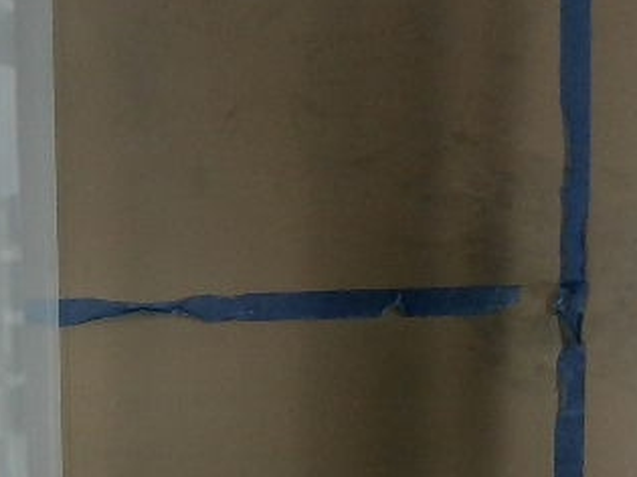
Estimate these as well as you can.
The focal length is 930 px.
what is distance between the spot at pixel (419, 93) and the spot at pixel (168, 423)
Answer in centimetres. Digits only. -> 14.4
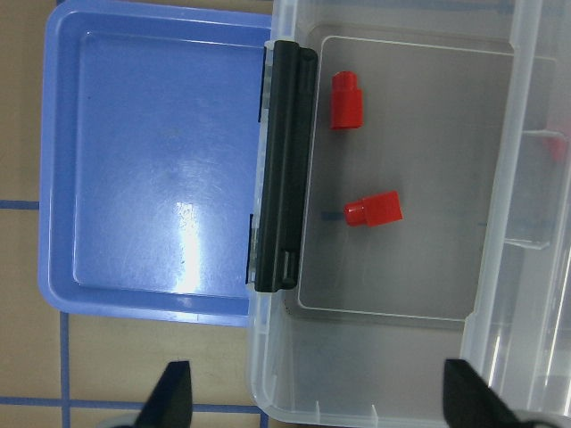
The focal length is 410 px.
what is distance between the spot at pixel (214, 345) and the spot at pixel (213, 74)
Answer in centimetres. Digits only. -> 31.1
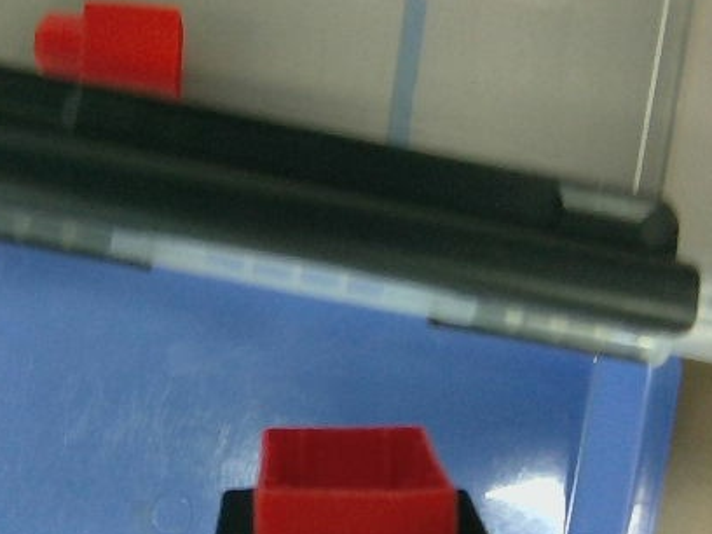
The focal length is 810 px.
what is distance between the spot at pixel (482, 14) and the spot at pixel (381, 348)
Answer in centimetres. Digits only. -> 15.5
